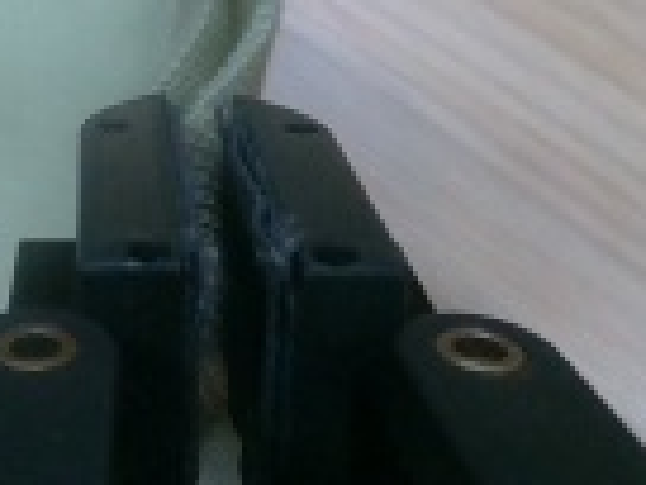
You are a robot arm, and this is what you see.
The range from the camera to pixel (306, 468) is 8 cm.
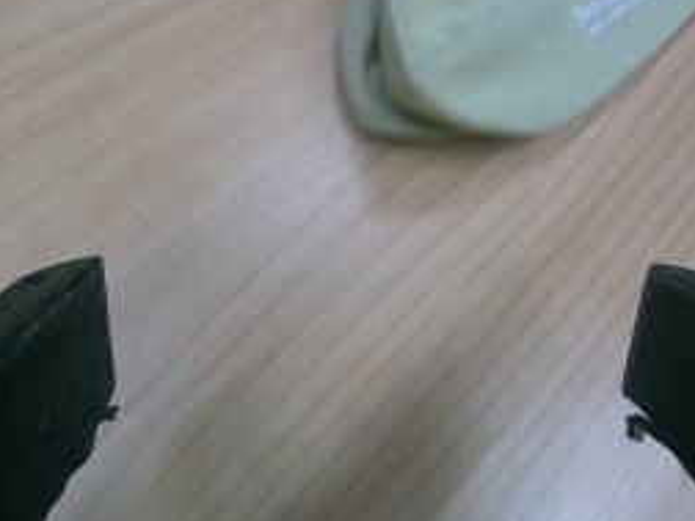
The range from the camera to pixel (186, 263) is 14 cm.
